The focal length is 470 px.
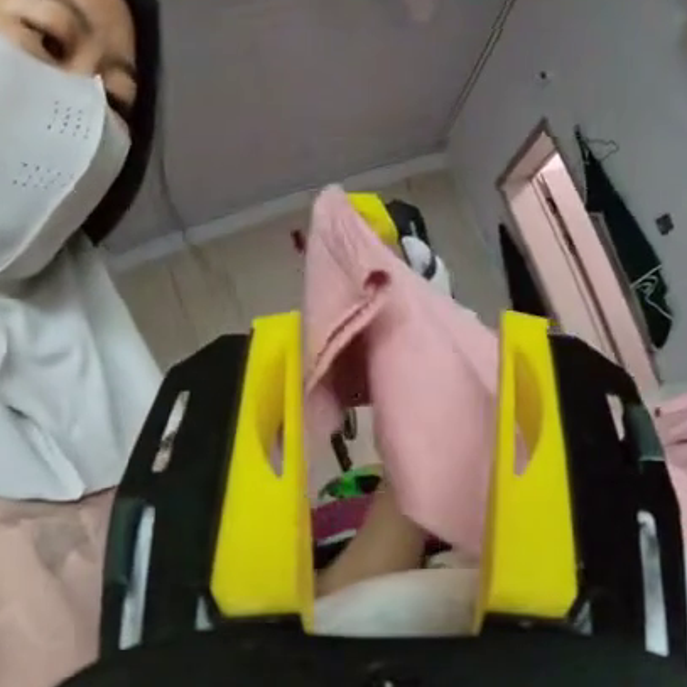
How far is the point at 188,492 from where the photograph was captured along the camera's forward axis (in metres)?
0.076

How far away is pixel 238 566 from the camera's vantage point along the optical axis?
6.6 centimetres

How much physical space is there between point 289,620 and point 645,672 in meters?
0.047

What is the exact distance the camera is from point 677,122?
5.429 ft

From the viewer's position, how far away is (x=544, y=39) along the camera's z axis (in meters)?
2.254

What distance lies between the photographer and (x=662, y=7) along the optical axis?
143.7cm

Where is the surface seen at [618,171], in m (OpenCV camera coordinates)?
(1.455, -0.914, 2.133)

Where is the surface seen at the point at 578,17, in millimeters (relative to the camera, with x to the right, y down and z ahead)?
(1217, -1737, 1941)

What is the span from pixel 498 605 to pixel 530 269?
351.8 cm

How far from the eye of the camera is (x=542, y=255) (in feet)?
10.454

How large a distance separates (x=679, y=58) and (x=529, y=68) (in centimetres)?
113.6

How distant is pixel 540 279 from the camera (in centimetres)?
318.5

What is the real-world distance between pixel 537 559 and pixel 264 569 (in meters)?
0.040

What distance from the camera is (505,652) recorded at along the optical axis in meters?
0.047

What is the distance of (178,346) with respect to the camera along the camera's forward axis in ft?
12.172

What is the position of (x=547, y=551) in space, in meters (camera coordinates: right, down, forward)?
(0.030, 0.031, 0.062)

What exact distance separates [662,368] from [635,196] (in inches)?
38.15
